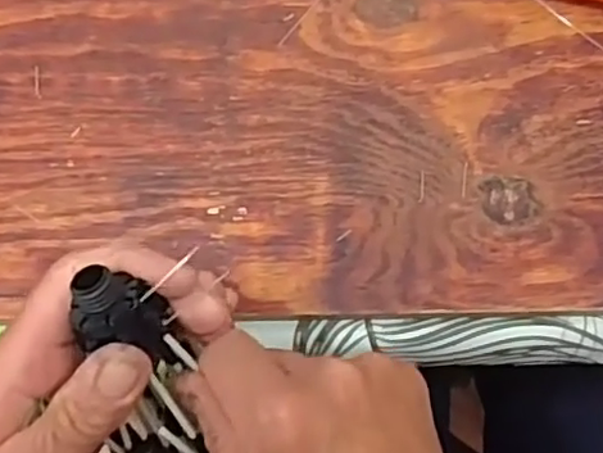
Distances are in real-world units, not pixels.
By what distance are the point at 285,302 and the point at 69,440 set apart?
12.3 centimetres

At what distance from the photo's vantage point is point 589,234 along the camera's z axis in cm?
35.8

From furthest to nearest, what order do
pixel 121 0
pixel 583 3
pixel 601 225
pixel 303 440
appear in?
pixel 121 0
pixel 583 3
pixel 601 225
pixel 303 440

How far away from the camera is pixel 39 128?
0.420 m

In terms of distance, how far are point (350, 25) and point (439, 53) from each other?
5.5 cm

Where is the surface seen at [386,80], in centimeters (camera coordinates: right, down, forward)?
(4.8, -8.2, 40.0)

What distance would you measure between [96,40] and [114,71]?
0.025 metres

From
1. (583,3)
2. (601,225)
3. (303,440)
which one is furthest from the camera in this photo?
(583,3)

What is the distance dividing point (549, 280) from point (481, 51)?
13.6cm

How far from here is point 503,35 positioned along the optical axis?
399mm

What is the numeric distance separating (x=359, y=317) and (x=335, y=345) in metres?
0.023

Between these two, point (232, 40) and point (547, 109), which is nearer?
point (547, 109)

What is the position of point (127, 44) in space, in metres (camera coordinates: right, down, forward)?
(-0.098, -0.106, 0.429)

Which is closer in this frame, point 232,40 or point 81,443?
point 81,443

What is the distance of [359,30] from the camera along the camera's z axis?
0.413 meters

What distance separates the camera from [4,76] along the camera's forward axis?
0.433 meters

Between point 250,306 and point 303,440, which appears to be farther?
point 250,306

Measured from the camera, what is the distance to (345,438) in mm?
263

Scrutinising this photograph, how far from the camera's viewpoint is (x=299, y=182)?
1.275 ft

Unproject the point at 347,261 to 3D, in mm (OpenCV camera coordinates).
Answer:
(24, 17, 371)

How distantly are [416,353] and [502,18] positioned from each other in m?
0.196

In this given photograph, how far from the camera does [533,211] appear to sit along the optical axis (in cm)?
36.6

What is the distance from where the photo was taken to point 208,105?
0.410 m
